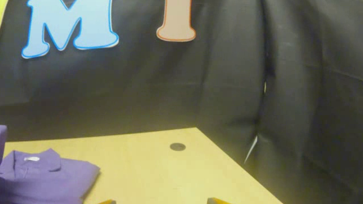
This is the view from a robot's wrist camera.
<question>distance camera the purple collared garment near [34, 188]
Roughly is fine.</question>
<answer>That's 27 centimetres.</answer>
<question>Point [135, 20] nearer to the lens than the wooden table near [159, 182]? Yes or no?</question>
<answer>No.</answer>
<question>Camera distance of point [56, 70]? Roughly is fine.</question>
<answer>Roughly 47 centimetres.</answer>
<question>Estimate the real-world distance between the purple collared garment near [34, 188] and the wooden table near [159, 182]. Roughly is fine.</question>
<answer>~31 centimetres</answer>
